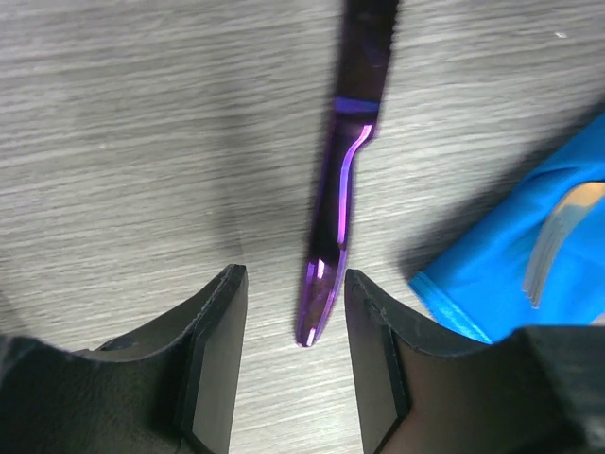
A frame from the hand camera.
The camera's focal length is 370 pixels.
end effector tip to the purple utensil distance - 3.7 inches
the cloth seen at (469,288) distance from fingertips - 2.8 inches
